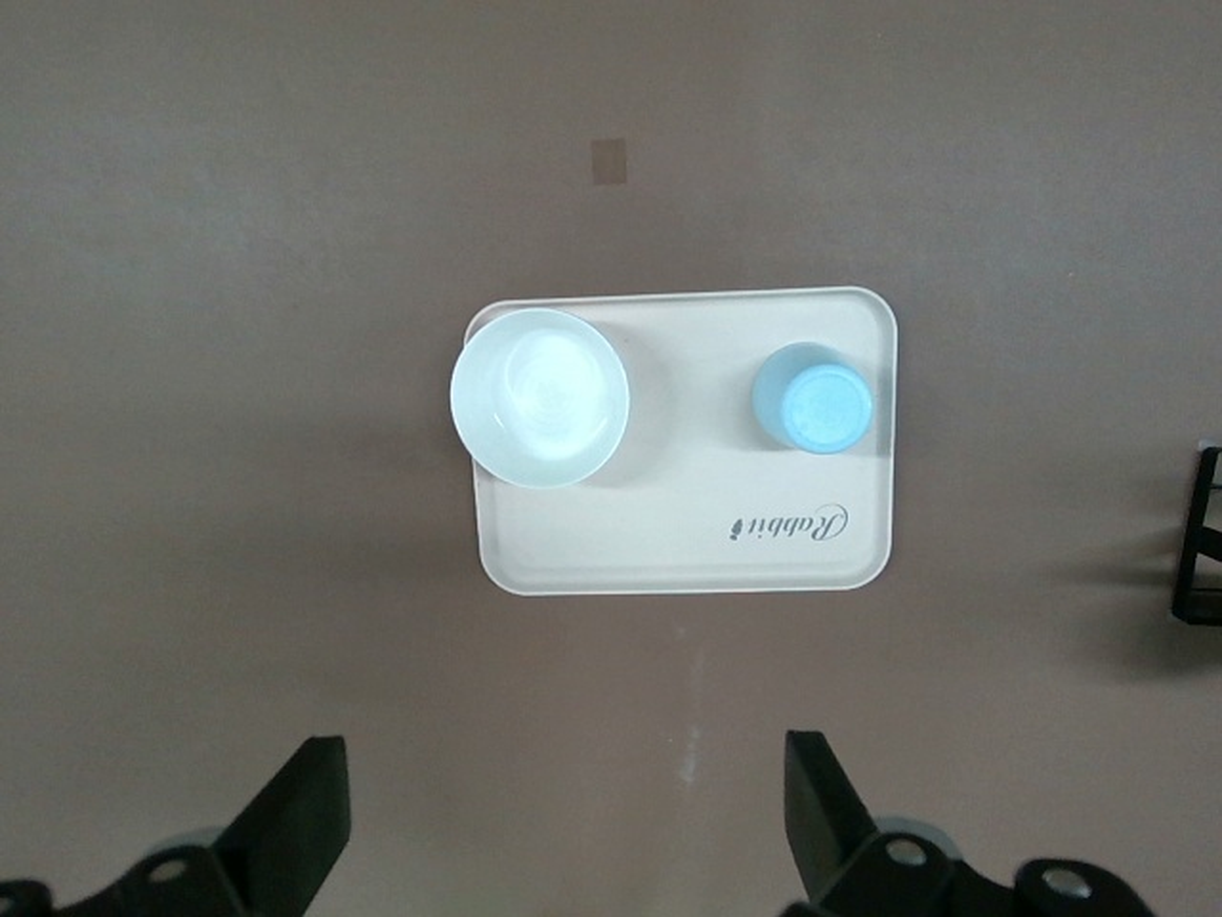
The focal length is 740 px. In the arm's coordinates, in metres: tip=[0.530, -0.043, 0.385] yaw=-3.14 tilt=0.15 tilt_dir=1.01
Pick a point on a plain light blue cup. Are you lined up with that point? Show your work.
Plain light blue cup: at (812, 402)
Spot straight below the gripper: (644, 439)
Offset right in the picture ≈ 0.103 m
Offset up in the picture ≈ 0.039 m
Picture right, in the arm's axes = (cos(yaw), sin(yaw)) = (cos(-3.14), sin(-3.14)) = (-1.000, -0.002)
Picture up, in the arm's axes = (-sin(yaw), cos(yaw)) = (0.002, -1.000)
Move = offset right × picture right + offset up × picture up = 0.103 × (-1.000, -0.002) + 0.039 × (0.002, -1.000) = (-0.103, -0.039) m
Target = tip + move = (0.530, -0.043) + (-0.103, -0.039) = (0.427, -0.082) m
Length of the move = √((-0.103)² + (-0.039)²) = 0.110 m
Lined up (within 0.02 m)? 0.110 ≥ 0.02, so no
